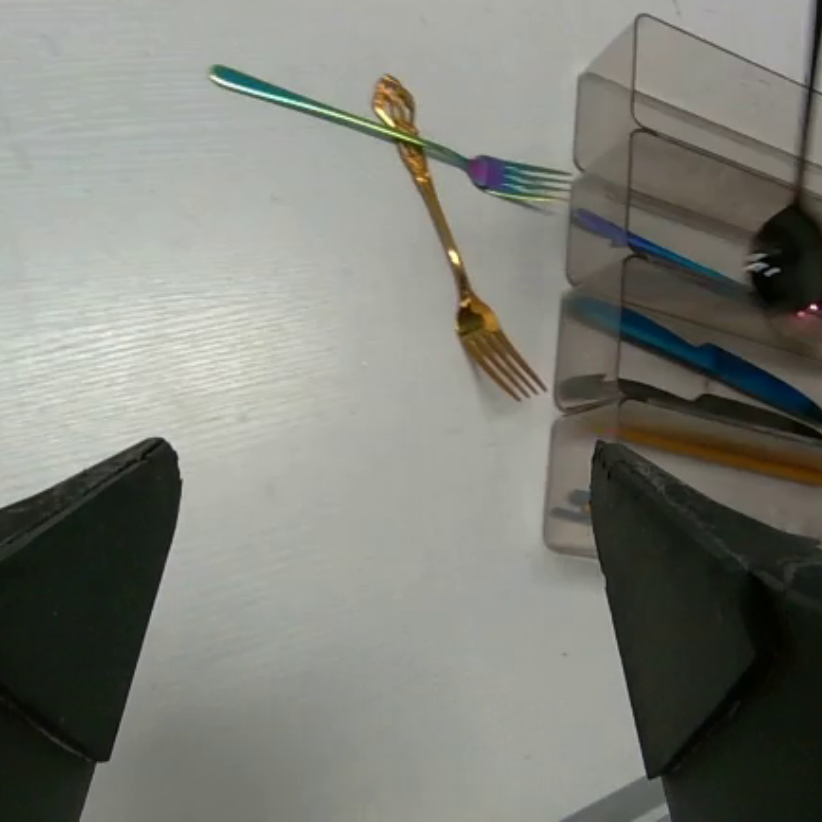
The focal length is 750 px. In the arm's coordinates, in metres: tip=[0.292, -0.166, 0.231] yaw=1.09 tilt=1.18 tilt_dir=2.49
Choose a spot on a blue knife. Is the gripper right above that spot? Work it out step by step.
Blue knife: at (697, 353)
Going straight down, the gripper lands at: (212, 521)
Error right in the image ≈ 0.291 m
Error up in the image ≈ 0.113 m
Image right, in the arm's axes = (cos(yaw), sin(yaw)) = (cos(1.09), sin(1.09)) = (0.462, 0.887)
Image up, in the arm's axes = (-sin(yaw), cos(yaw)) = (-0.887, 0.462)
Move = error right × image right + error up × image up = 0.291 × (0.462, 0.887) + 0.113 × (-0.887, 0.462) = (0.034, 0.310) m
Target = tip + move = (0.292, -0.166) + (0.034, 0.310) = (0.326, 0.144) m
Length of the move = √(0.034² + 0.310²) = 0.312 m
Lined up (within 0.02 m)? 0.312 ≥ 0.02, so no
